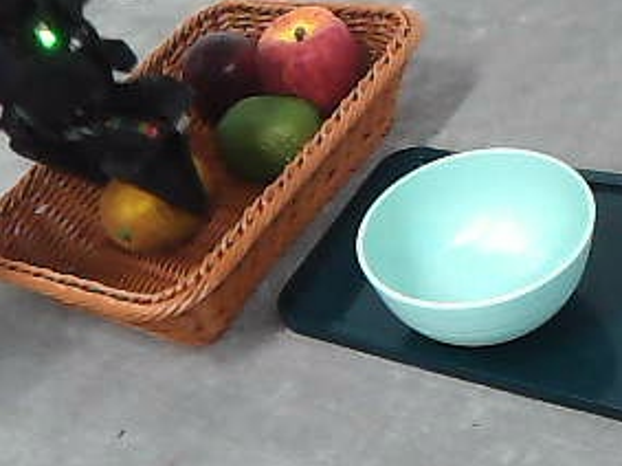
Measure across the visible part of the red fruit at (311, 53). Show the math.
Physical span ≈ 6.2 cm
Edges: (277, 93), (341, 21)
Span in pixels = √((341 - 277)² + (93 - 21)²) = 96 px
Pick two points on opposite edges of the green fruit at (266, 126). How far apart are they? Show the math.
Physical span ≈ 6.0 cm
Edges: (229, 168), (292, 98)
Span in pixels = √((292 - 229)² + (168 - 98)²) = 94 px
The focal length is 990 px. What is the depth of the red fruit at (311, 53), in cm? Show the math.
Depth = focal length × physical span / span in pixels = 990 × 6.2 / 96 = 63.9 cm
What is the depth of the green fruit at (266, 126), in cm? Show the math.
Depth = focal length × physical span / span in pixels = 990 × 6.0 / 94 = 63.2 cm
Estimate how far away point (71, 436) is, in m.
0.557
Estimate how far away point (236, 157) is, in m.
0.628
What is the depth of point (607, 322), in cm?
50.3
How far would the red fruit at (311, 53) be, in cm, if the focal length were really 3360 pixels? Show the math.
Depth = focal length × physical span / span in pixels = 3360 × 6.2 / 96 = 217.0 cm
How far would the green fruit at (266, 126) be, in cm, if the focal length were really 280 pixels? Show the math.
Depth = focal length × physical span / span in pixels = 280 × 6.0 / 94 = 17.9 cm
